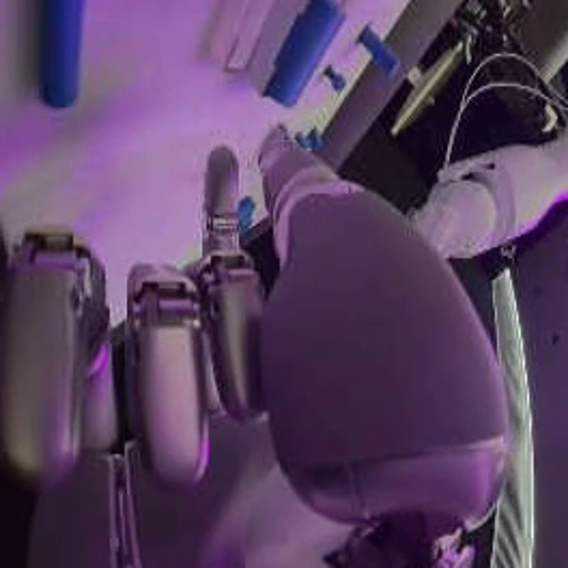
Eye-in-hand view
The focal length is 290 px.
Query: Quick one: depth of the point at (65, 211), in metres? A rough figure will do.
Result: 0.12 metres
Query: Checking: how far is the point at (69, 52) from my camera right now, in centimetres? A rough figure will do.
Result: 6 centimetres
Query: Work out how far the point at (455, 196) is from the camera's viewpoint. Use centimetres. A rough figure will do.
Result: 33 centimetres
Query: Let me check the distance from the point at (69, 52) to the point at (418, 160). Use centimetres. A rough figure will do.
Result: 255 centimetres
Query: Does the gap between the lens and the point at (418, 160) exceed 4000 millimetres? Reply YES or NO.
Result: NO
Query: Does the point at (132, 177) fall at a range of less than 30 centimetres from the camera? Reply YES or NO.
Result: YES
